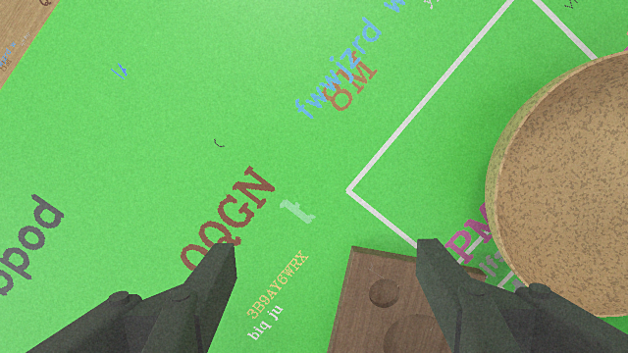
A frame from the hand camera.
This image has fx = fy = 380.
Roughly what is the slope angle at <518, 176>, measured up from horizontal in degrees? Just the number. 0
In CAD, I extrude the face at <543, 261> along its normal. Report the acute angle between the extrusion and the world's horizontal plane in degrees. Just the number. 40
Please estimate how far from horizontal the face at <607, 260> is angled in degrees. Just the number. 51
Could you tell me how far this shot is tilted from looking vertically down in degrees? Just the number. 12
